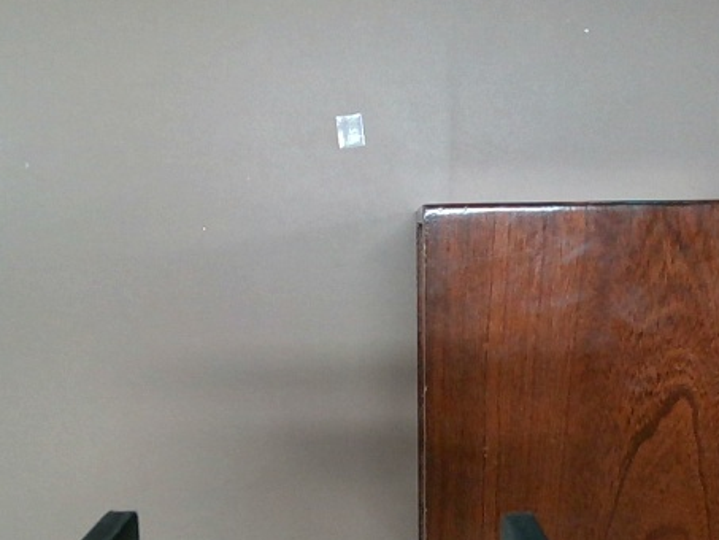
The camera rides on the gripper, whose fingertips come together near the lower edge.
The distance separating the box seen at (642,421) from the fingertips is 0.279 metres.
